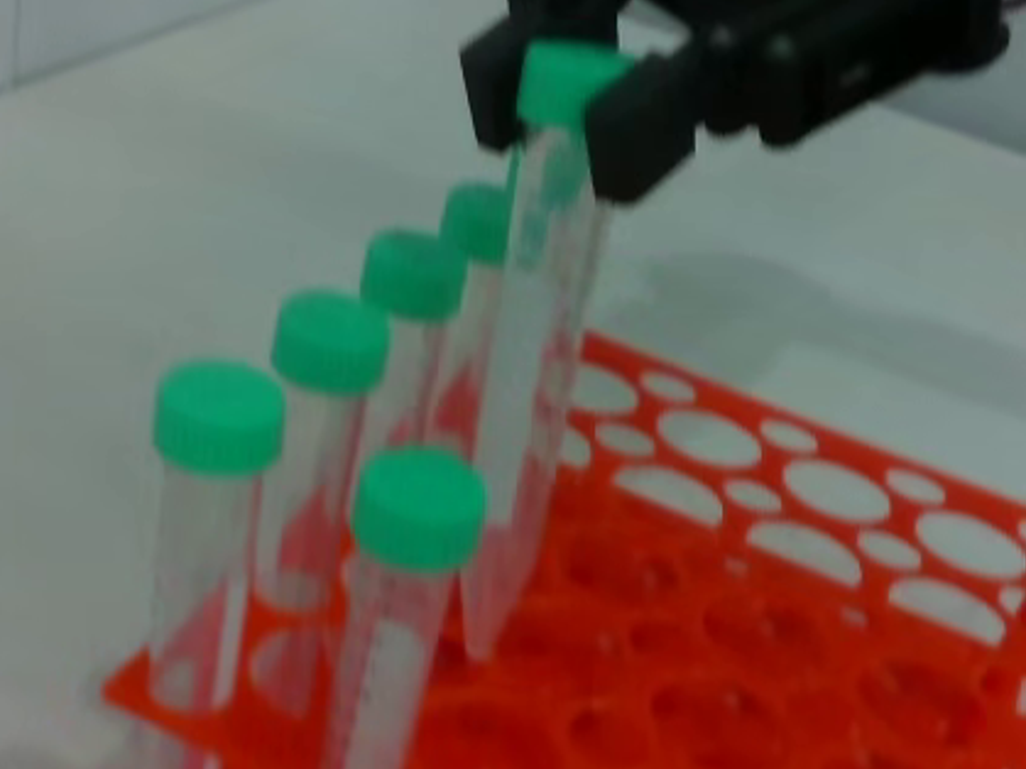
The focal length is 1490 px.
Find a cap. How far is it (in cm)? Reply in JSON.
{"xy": [422, 498], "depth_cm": 22.8}
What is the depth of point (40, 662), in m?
0.347
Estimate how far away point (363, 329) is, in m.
0.267
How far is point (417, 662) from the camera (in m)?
0.249
